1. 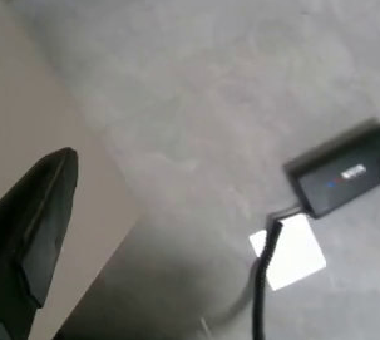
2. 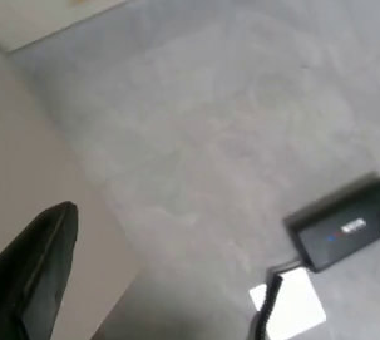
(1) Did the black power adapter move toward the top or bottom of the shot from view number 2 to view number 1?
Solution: Top
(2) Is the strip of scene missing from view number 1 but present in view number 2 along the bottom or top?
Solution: Top
